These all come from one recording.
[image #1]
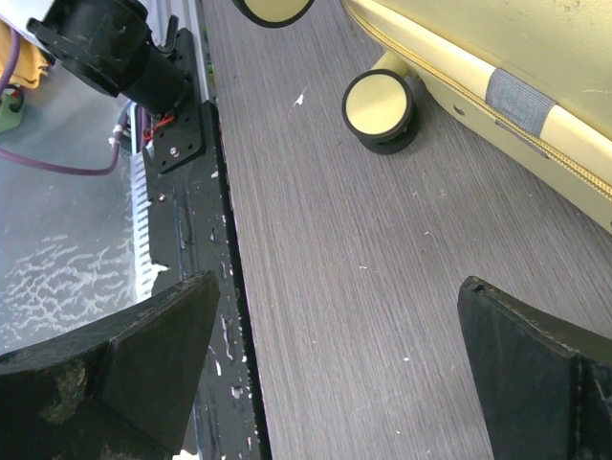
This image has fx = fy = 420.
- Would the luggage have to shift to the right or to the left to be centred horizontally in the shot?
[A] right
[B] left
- B
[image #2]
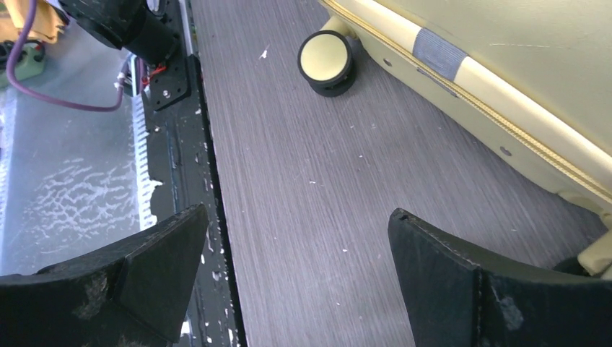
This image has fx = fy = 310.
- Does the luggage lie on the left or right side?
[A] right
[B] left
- A
